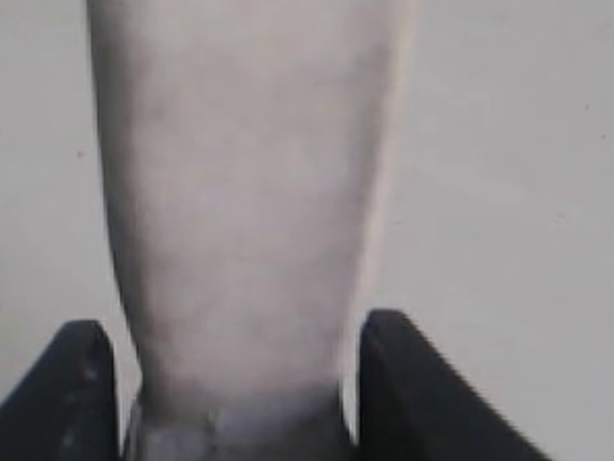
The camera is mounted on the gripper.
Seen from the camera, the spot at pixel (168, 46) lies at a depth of 8.1 cm.
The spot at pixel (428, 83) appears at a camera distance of 40.0 cm.
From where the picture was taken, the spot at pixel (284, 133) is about 8.9 cm away.
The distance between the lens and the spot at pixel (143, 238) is 9.4 cm.
